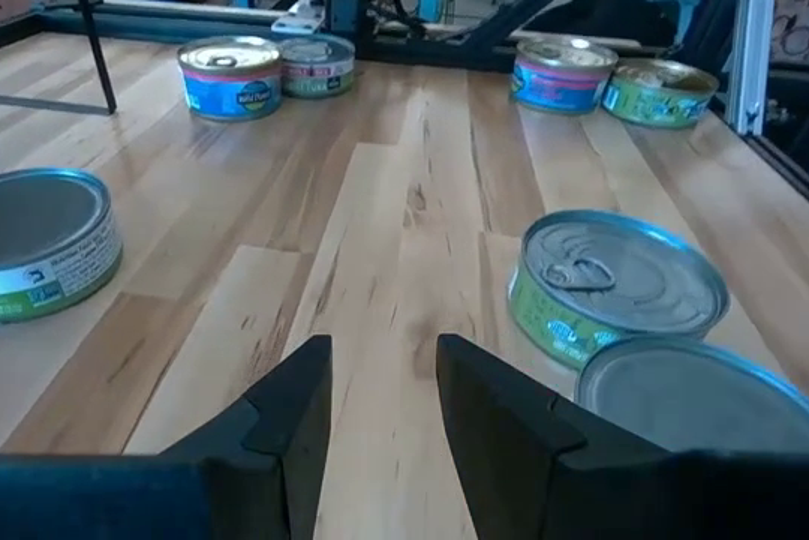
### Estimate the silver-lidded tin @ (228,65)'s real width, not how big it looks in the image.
0.076 m

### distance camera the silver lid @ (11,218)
0.230 m

